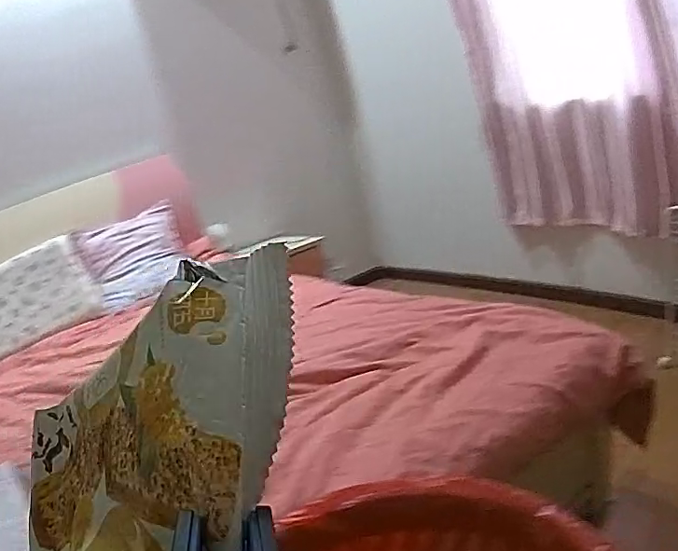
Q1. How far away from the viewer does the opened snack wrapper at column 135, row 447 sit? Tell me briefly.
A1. About 0.14 m.

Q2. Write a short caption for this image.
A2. A gripper holds a snack wrapper above a red container in a bedroom.

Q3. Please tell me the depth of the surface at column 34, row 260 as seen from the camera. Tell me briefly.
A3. Its depth is about 2.02 m.

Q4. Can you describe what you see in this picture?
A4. Your gripper is holding a food wrapper near a red basket-like container, in a bedroom with a pink-covered bed, pillows, a bedside table and a bright curtained window.

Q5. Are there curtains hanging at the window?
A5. Yes, there are.

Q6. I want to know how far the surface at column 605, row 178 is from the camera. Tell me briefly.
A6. 2.14 m from the camera.

